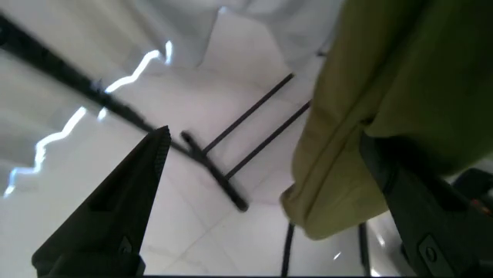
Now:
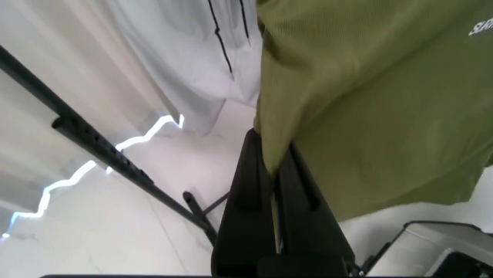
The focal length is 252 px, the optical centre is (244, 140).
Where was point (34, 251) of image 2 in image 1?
[40, 202]
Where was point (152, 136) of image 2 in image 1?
[139, 75]
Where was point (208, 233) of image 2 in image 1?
[211, 171]
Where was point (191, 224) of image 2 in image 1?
[192, 164]
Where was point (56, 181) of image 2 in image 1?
[49, 135]
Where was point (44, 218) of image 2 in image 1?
[43, 171]
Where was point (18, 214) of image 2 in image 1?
[17, 170]
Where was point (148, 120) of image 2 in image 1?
[131, 56]
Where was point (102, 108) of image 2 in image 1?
[77, 47]
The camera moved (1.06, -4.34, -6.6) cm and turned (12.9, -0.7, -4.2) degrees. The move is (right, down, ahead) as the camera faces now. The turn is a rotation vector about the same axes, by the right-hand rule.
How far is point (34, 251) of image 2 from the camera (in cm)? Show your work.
In image 1: (40, 202)
Lens distortion: small
With the camera's turn undone = (40, 202) rotated by (-12.9, 0.7, 4.2) degrees = (23, 249)
Parallax in x = 23 - 34 = -11 px
Pixels from centre = 23 - 244 = -221 px
Depth = (focal length * move right - pixels from centre * move ahead) / parallax = (252 * 1.06 - (-221) * (-6.6)) / (-11) = (267.12 - 1458.6) / (-11) = -1191.48 / (-11) = 108.3 cm
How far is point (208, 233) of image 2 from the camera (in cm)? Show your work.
In image 1: (211, 171)
Lens distortion: small
With the camera's turn undone = (211, 171) rotated by (-12.9, 0.7, 4.2) degrees = (208, 229)
Parallax in y = 229 - 233 = -4 px, too small to triangulate
Depth: about 96.8 cm
